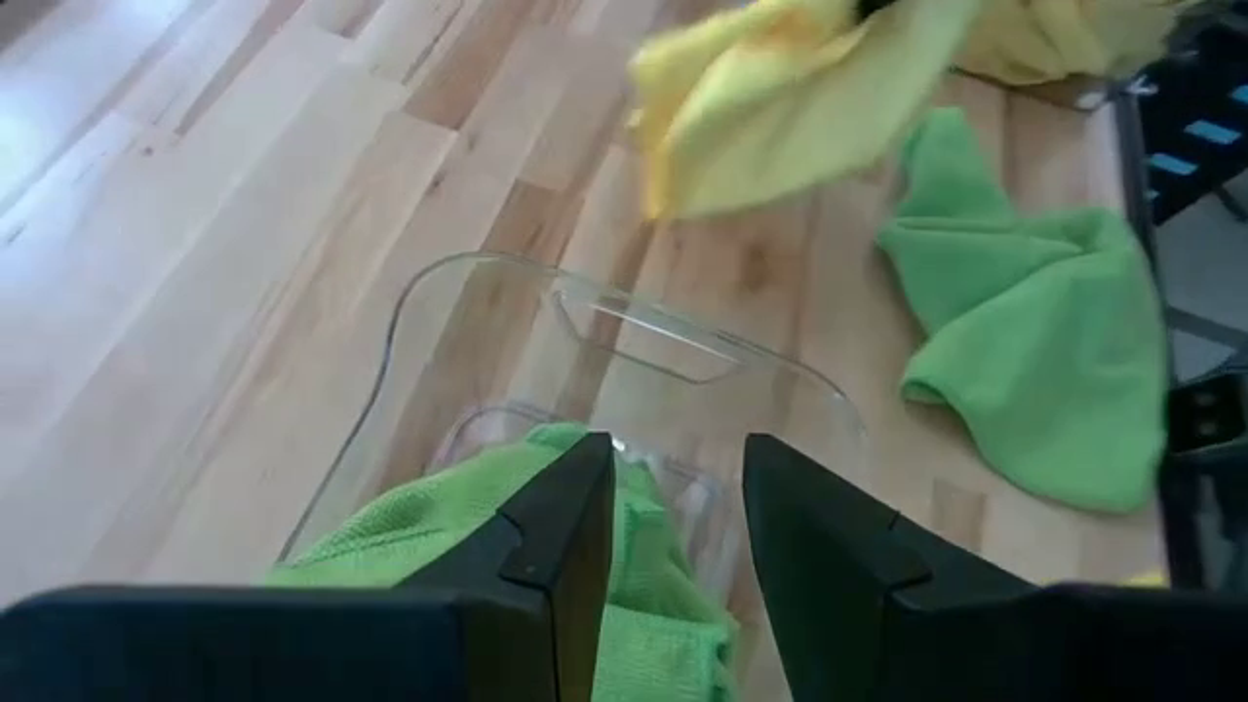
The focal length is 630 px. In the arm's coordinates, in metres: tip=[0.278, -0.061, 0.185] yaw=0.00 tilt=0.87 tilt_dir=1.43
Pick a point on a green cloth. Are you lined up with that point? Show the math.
Green cloth: at (1028, 285)
Where the gripper would land if lowered straight down: (579, 611)
Offset right in the image ~ 0.235 m
Offset up in the image ~ 0.165 m
Image right, in the arm's axes = (cos(yaw), sin(yaw)) = (cos(0.00), sin(0.00)) = (1.000, 0.000)
Image up, in the arm's axes = (-sin(yaw), cos(yaw)) = (0.000, 1.000)
Move = offset right * image right + offset up * image up = 0.235 * (1.000, 0.000) + 0.165 * (0.000, 1.000) = (0.235, 0.165) m
Goal = tip + move = (0.278, -0.061) + (0.235, 0.165) = (0.513, 0.104) m
Distance to move = sqrt(0.235**2 + 0.165**2) = 0.287 m
Lined up (within 0.02 m)? 0.287 >= 0.02, so no
